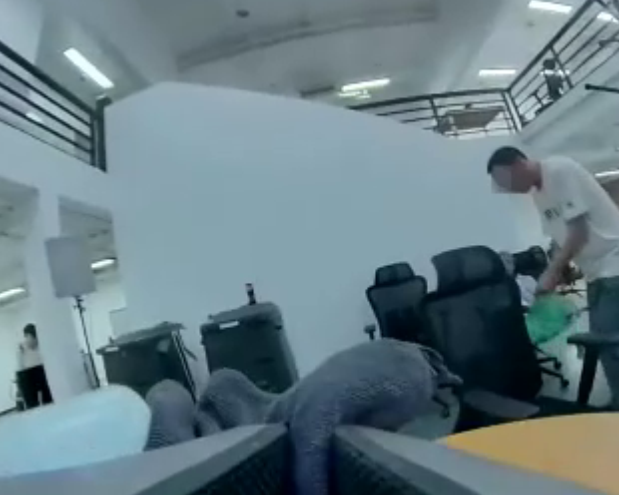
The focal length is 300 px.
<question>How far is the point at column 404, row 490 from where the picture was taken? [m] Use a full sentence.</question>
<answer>The camera is separated from the point at column 404, row 490 by 0.06 meters.</answer>
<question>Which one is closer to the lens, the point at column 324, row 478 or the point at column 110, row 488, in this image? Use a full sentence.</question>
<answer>In this photo, of the point at column 324, row 478 and the point at column 110, row 488, the one closer to the camera is the point at column 110, row 488.</answer>
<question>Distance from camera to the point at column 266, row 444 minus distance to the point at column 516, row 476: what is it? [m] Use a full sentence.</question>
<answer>The point at column 266, row 444 is farther from the camera than the point at column 516, row 476 by 0.03 meters.</answer>
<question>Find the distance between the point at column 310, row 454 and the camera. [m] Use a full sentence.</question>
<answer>The range from the camera to the point at column 310, row 454 is 0.09 meters.</answer>
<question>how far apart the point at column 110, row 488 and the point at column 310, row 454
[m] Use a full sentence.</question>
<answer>The straight-line distance between the point at column 110, row 488 and the point at column 310, row 454 is 0.06 meters.</answer>
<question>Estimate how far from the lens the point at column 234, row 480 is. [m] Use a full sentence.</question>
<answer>The range from the camera to the point at column 234, row 480 is 0.07 meters.</answer>
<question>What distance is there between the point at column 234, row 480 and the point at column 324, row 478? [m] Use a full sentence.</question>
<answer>The real-world distance between the point at column 234, row 480 and the point at column 324, row 478 is approximately 0.04 meters.</answer>
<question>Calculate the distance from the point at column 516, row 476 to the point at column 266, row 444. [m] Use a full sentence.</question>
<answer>The Euclidean distance from the point at column 516, row 476 to the point at column 266, row 444 measures 0.07 meters.</answer>
